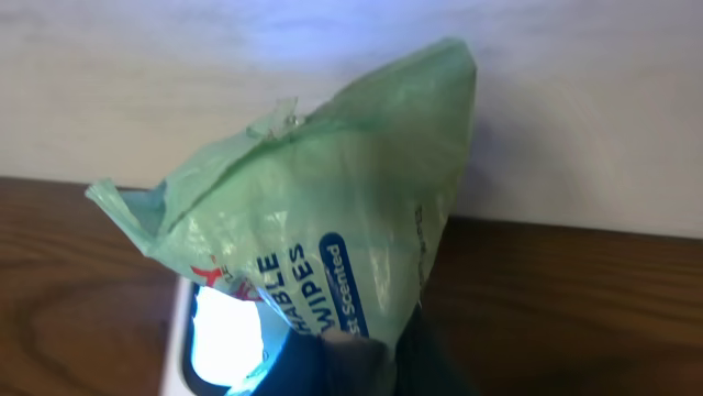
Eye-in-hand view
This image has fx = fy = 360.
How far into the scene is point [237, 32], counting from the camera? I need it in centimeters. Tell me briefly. Somewhere near 15.4cm.
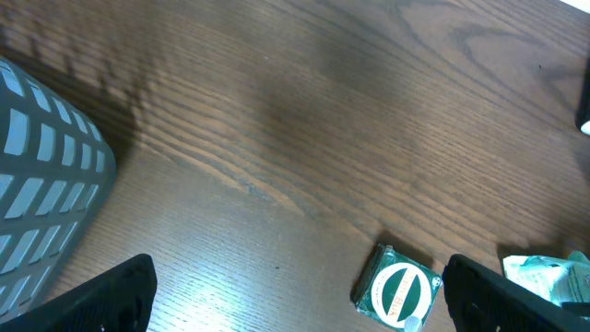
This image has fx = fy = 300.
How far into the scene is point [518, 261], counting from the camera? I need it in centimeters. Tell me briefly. Somewhere near 30.2cm.
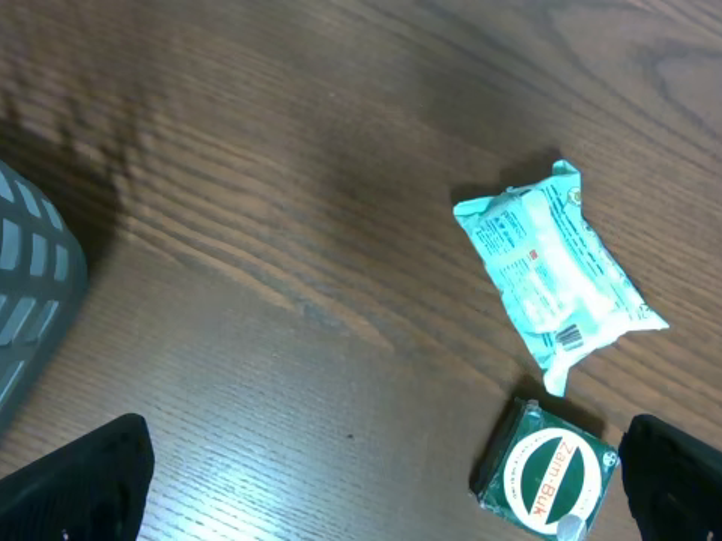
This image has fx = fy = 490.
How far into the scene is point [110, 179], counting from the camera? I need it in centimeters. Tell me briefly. Somewhere near 30.0cm.
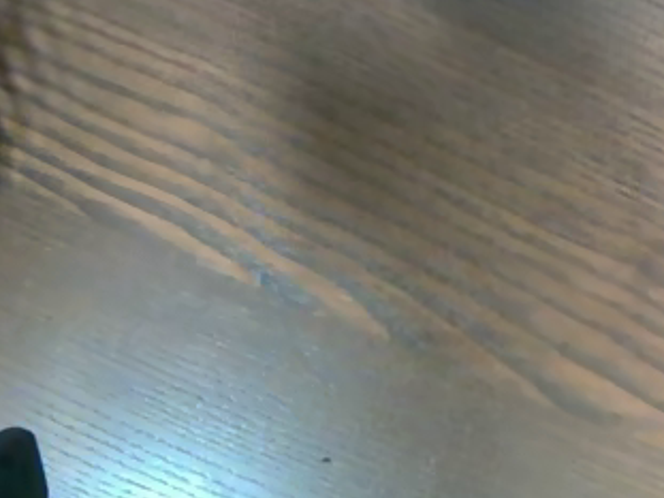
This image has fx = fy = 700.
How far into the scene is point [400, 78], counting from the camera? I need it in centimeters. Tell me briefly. Somewhere near 30.5cm.
